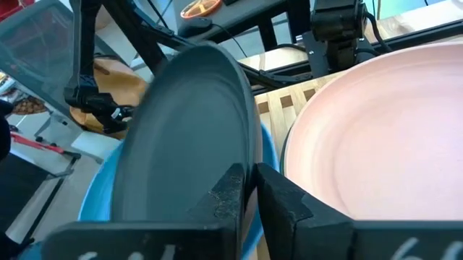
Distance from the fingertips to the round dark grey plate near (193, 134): 3.3 in.
